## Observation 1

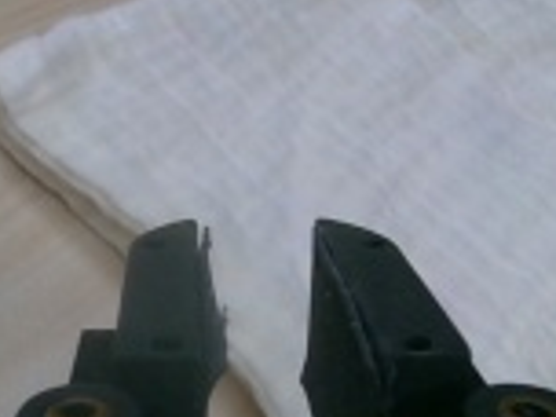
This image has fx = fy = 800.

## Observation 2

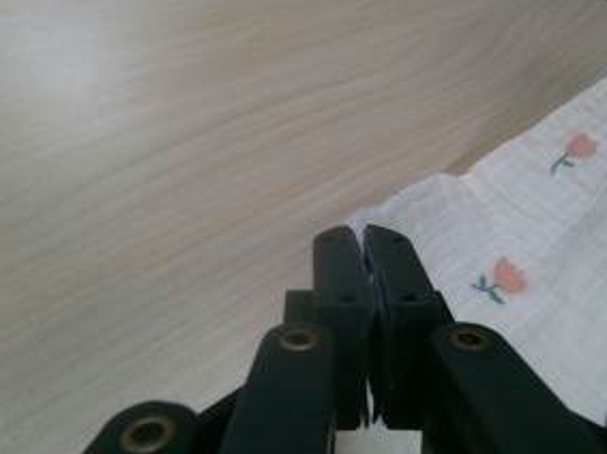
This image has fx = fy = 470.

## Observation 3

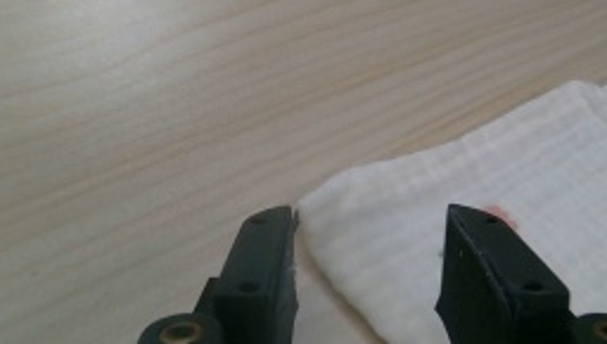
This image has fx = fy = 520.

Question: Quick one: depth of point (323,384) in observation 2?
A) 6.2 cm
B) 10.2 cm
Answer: A) 6.2 cm

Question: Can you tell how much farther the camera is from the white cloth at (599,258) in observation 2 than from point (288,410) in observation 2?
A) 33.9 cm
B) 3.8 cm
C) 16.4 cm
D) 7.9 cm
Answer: C) 16.4 cm

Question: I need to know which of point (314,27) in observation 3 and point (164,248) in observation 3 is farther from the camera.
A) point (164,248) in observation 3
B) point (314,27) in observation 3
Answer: B) point (314,27) in observation 3

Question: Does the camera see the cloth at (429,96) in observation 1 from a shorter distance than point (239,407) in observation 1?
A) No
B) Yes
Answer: A) No

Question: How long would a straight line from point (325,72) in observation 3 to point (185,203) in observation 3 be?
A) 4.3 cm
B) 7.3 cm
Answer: B) 7.3 cm

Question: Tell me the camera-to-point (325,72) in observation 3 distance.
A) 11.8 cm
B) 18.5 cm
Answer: B) 18.5 cm

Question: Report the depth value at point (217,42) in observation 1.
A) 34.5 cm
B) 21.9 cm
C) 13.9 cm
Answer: B) 21.9 cm

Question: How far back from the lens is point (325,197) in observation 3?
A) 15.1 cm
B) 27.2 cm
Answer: A) 15.1 cm

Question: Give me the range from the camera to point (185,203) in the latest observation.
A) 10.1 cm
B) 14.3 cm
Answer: B) 14.3 cm

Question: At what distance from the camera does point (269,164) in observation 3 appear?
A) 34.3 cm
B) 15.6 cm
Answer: B) 15.6 cm

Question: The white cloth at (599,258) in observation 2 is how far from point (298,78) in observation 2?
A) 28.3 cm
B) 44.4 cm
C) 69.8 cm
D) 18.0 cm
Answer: D) 18.0 cm

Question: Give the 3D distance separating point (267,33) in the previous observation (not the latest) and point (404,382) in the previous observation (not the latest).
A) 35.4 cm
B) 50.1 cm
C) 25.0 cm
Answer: C) 25.0 cm

